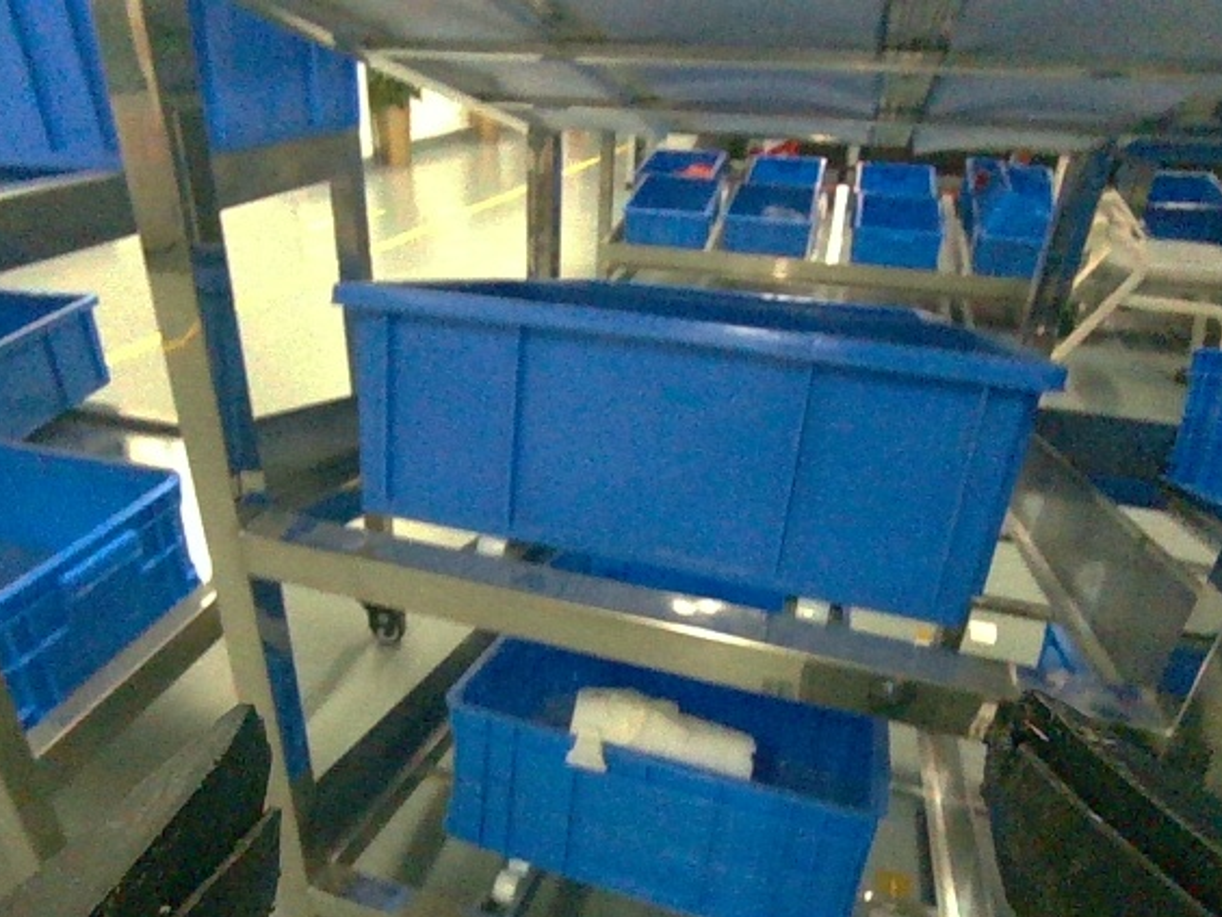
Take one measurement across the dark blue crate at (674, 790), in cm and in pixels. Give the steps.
Actual span ≈ 40.0 cm
Endpoints: (453, 732), (870, 843)
Apparent span = √((870 − 453)² + (843 − 732)²) = 432 px
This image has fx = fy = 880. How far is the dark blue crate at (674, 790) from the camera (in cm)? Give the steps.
Depth = focal length × actual span / apparent span = 880 × 40.0 / 432 = 81.5 cm
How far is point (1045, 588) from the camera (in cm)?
76.2
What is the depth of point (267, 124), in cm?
100.7
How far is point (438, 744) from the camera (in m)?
1.122
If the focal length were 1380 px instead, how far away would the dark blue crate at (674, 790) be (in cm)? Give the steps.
Depth = focal length × actual span / apparent span = 1380 × 40.0 / 432 = 127.8 cm
